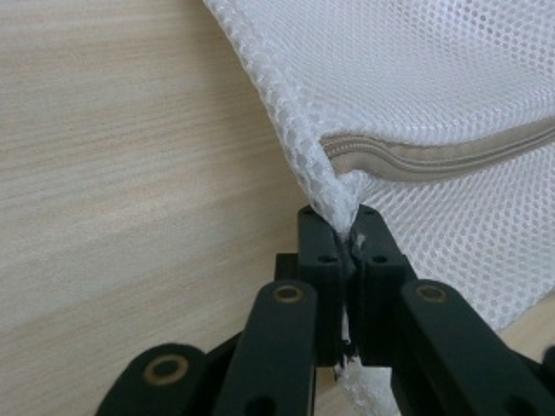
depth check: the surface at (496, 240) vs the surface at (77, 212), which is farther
the surface at (496, 240)

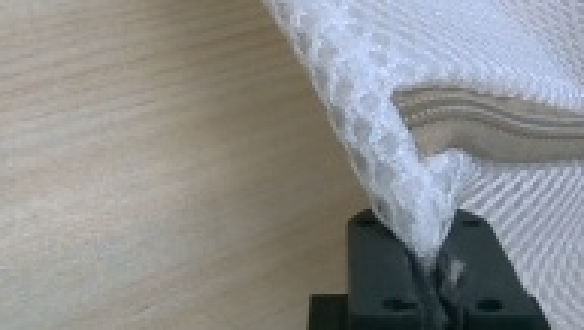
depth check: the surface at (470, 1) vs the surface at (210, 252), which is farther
the surface at (470, 1)

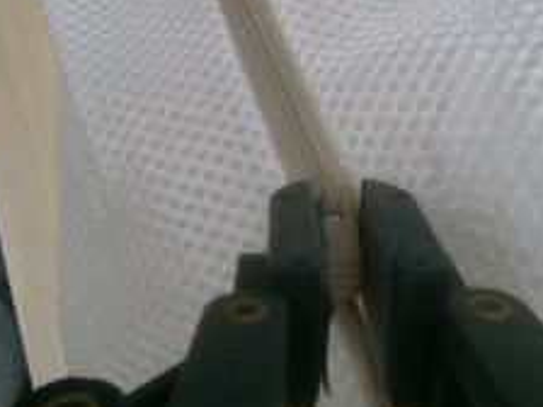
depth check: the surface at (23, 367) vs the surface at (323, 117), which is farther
the surface at (23, 367)

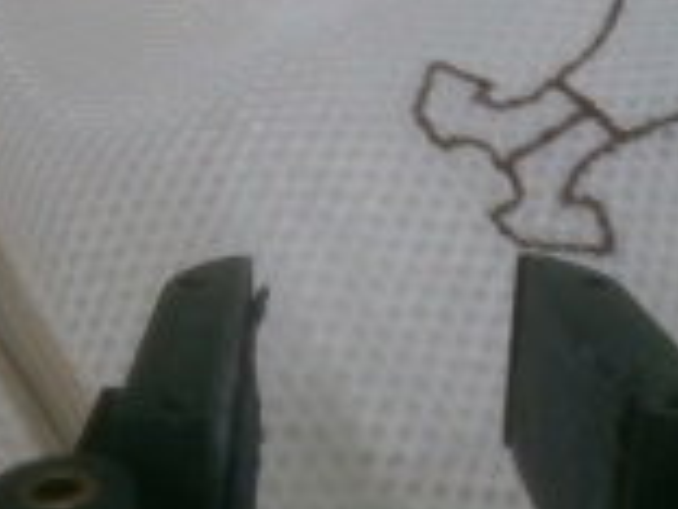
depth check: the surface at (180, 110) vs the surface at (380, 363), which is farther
the surface at (180, 110)

